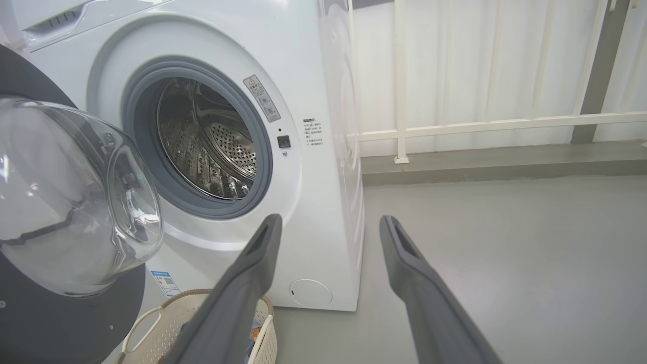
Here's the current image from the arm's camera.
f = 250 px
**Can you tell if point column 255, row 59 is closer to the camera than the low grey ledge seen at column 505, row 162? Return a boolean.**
True

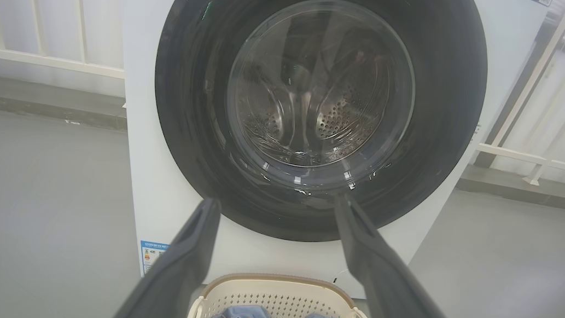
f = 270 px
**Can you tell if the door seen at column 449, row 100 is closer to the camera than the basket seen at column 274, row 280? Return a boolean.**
True

